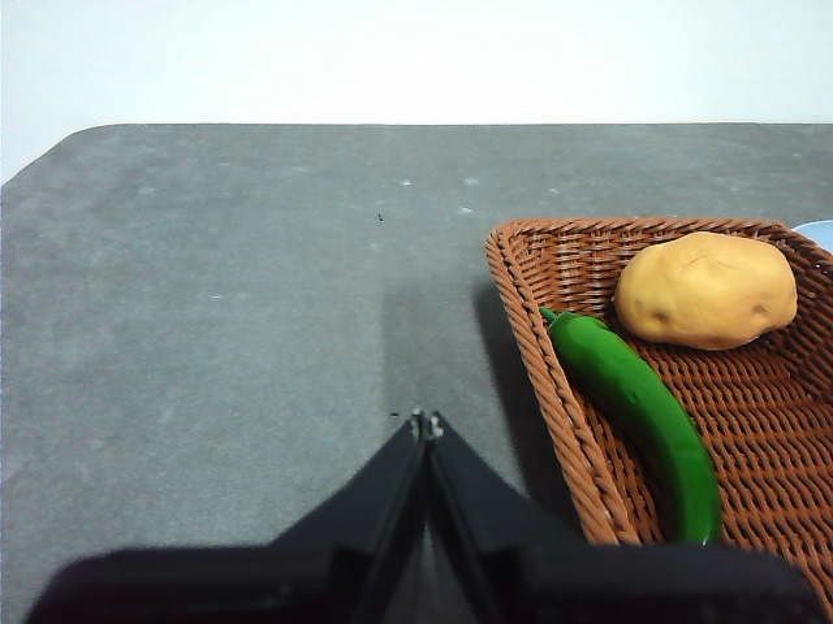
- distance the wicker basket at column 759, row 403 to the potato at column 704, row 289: 2.5 in
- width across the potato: 2.5 in
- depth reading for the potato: 11.8 in
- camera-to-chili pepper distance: 10.6 in
